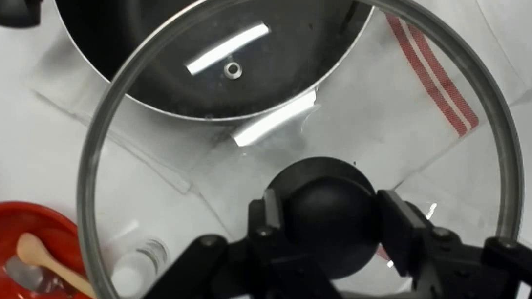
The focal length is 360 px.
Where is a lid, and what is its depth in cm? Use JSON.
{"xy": [408, 97], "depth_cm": 37.1}
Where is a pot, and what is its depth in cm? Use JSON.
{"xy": [208, 82], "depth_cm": 37.6}
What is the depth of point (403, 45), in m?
0.369
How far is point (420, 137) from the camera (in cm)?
37.1
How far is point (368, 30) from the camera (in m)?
0.371
